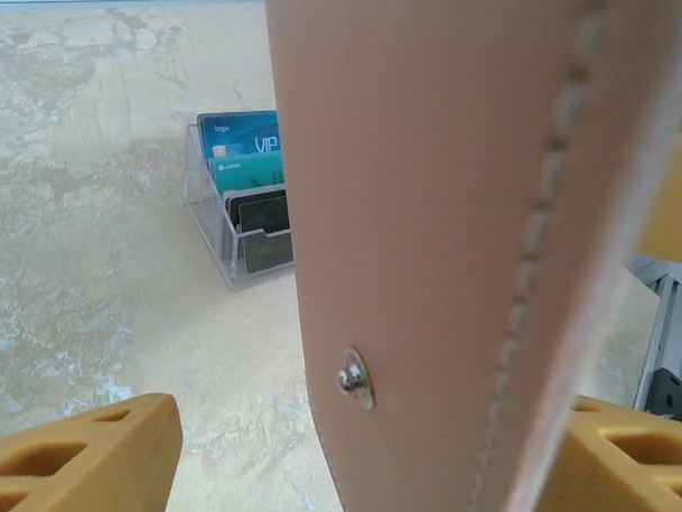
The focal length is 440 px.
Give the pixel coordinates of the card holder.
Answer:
[431, 206]

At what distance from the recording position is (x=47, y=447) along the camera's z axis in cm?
7.1

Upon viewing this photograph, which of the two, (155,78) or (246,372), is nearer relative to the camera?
(246,372)

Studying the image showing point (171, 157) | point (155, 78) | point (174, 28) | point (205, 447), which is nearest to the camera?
point (205, 447)

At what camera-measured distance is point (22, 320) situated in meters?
0.27

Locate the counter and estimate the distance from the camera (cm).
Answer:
(95, 206), 33.2 cm

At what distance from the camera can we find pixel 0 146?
0.33 m

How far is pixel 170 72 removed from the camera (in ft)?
1.54

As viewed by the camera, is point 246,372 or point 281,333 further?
point 281,333

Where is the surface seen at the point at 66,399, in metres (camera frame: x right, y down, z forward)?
(-0.159, 0.083, 0.250)

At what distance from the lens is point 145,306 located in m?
0.30

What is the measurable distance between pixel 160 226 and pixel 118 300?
7.3 cm

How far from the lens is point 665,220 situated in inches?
3.81

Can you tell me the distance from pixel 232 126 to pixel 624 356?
469 mm

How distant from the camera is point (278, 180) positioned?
362mm

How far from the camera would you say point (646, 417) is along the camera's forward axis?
0.07 meters

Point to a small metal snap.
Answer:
(356, 376)

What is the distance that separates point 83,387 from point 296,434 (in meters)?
0.13

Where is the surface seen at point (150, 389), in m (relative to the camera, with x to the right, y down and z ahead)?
(-0.119, 0.083, 0.271)

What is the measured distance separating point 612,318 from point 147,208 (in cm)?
51.3
